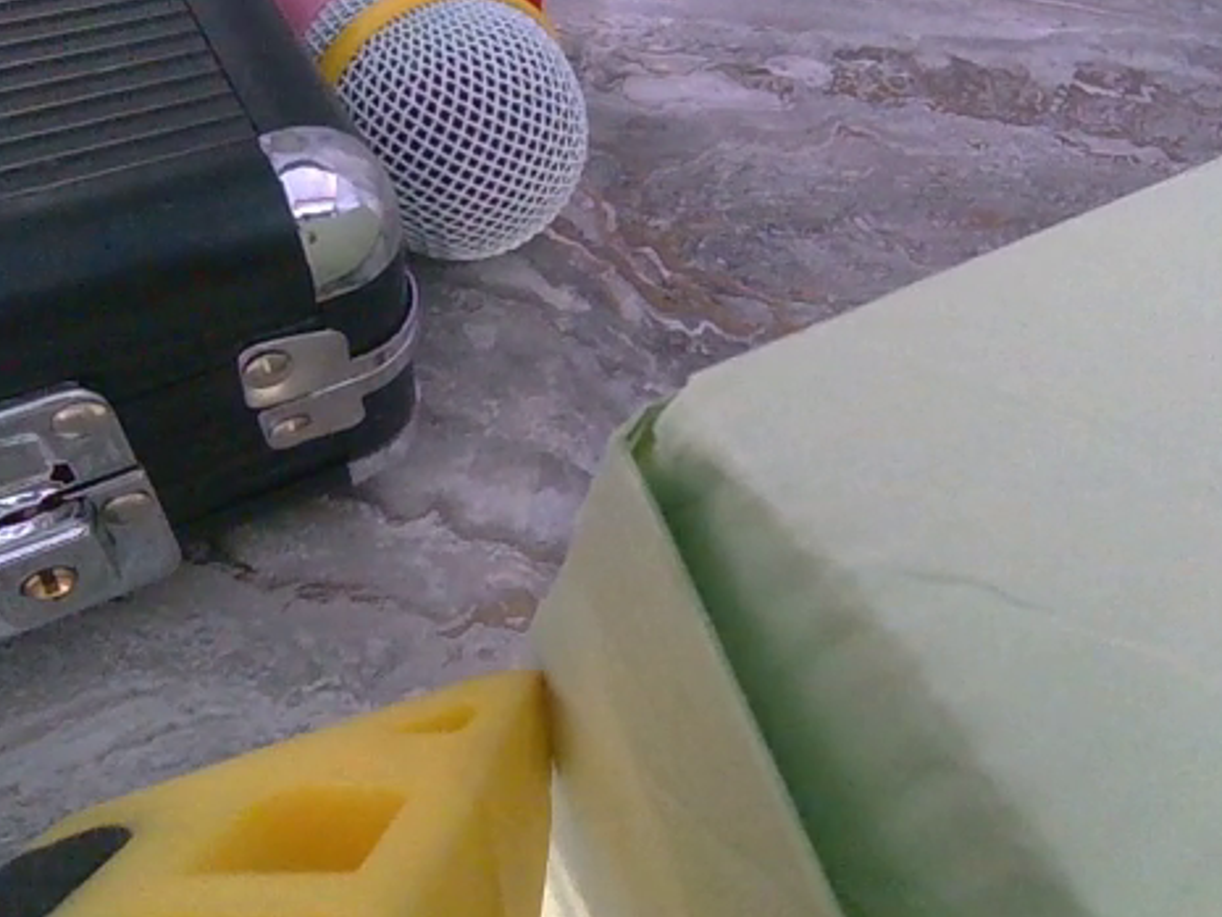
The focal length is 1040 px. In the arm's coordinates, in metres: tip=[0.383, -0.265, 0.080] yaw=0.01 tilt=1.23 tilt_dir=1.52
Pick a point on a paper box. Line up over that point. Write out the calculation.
Paper box: pixel (1110, 571)
Going straight down, the gripper lands at: (742, 723)
Error right in the picture ~ 0.016 m
Error up in the picture ~ -0.005 m (as if seen from straight overhead; perspective puts the point's pixel above the landing spot)
Picture right, in the arm's axes = (cos(yaw), sin(yaw)) = (cos(0.01), sin(0.01)) = (1.000, 0.010)
Picture up, in the arm's axes = (-sin(yaw), cos(yaw)) = (-0.010, 1.000)
Move = error right * picture right + error up * picture up = 0.016 * (1.000, 0.010) + (-0.005) * (-0.010, 1.000) = (0.016, -0.005) m
New position = tip + move = (0.383, -0.265) + (0.016, -0.005) = (0.399, -0.270) m
Length of the move = sqrt(0.016**2 + (-0.005)**2) = 0.017 m
Lined up before moving (within 0.02 m)? 0.017 < 0.02, so yes
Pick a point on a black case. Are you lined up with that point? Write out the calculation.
Black case: pixel (59, 151)
Going straight down, the gripper lands at: (742, 723)
Error right in the picture ~ -0.082 m
Error up in the picture ~ 0.059 m
Picture right, in the arm's axes = (cos(yaw), sin(yaw)) = (cos(0.01), sin(0.01)) = (1.000, 0.010)
Picture up, in the arm's axes = (-sin(yaw), cos(yaw)) = (-0.010, 1.000)
Move = error right * picture right + error up * picture up = -0.082 * (1.000, 0.010) + 0.059 * (-0.010, 1.000) = (-0.083, 0.058) m
New position = tip + move = (0.383, -0.265) + (-0.083, 0.058) = (0.300, -0.207) m
Length of the move = sqrt((-0.083)**2 + 0.058**2) = 0.101 m
Lined up (within 0.02 m)? 0.101 >= 0.02, so no
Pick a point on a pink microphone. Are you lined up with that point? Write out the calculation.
Pink microphone: pixel (453, 109)
Going straight down, the gripper lands at: (742, 723)
Error right in the picture ~ -0.046 m
Error up in the picture ~ 0.104 m
Picture right, in the arm's axes = (cos(yaw), sin(yaw)) = (cos(0.01), sin(0.01)) = (1.000, 0.010)
Picture up, in the arm's axes = (-sin(yaw), cos(yaw)) = (-0.010, 1.000)
Move = error right * picture right + error up * picture up = -0.046 * (1.000, 0.010) + 0.104 * (-0.010, 1.000) = (-0.047, 0.104) m
New position = tip + move = (0.383, -0.265) + (-0.047, 0.104) = (0.336, -0.161) m
Length of the move = sqrt((-0.047)**2 + 0.104**2) = 0.114 m
Lined up (within 0.02 m)? 0.114 >= 0.02, so no
